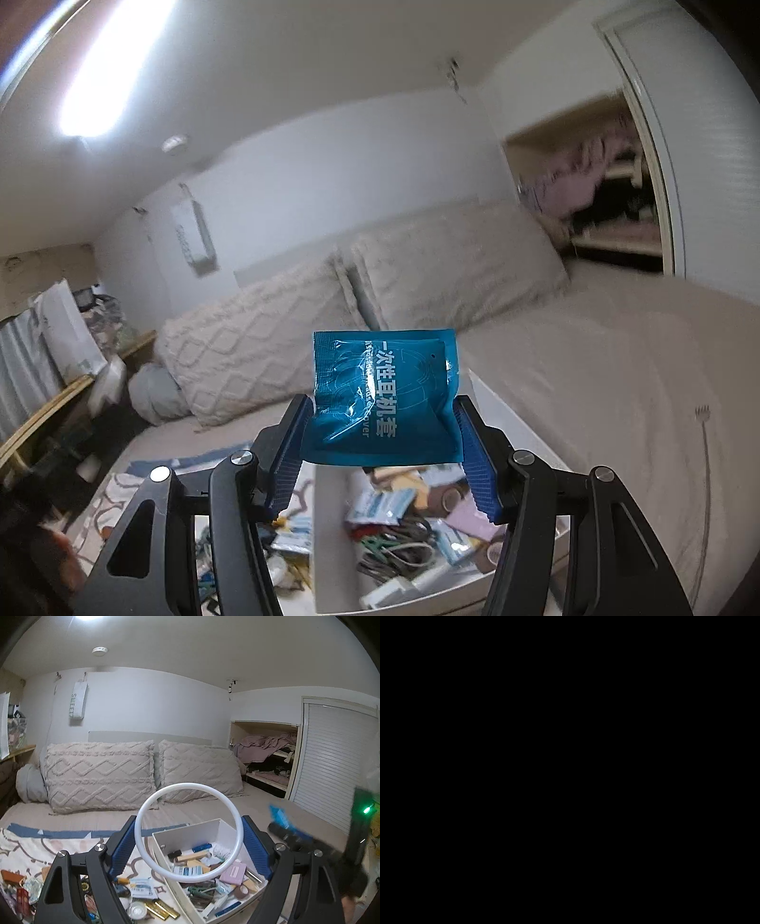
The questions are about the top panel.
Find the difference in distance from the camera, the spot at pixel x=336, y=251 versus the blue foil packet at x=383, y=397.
0.751 metres
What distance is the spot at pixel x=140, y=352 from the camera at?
1.017 metres
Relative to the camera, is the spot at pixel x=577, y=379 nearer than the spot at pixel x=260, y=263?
Yes
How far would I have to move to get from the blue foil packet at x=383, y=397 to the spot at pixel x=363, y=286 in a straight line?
0.768 metres
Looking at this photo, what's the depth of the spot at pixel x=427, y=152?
1.141 metres
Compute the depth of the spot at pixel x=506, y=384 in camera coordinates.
0.554 metres
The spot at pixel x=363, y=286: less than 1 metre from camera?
Yes
